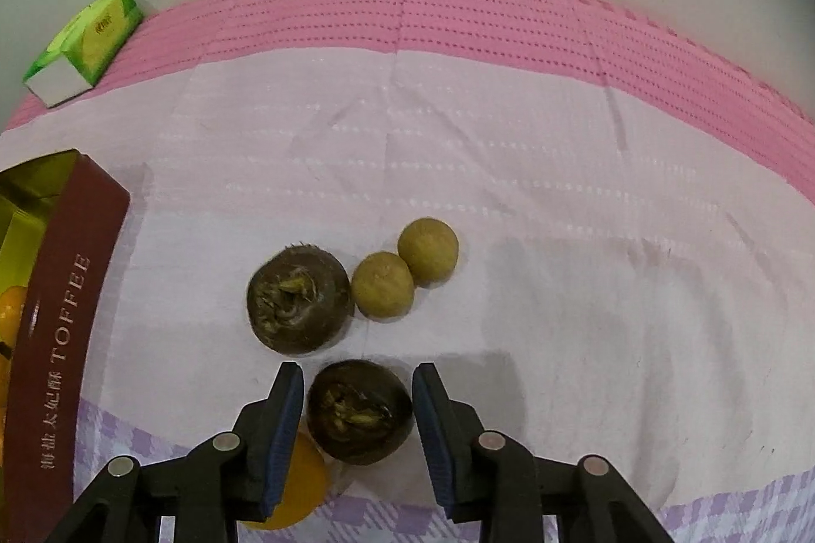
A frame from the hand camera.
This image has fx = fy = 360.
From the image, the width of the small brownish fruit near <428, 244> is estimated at 21 mm.
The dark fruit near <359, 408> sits 108 mm from the camera.
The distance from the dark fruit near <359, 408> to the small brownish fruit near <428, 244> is 61 mm.
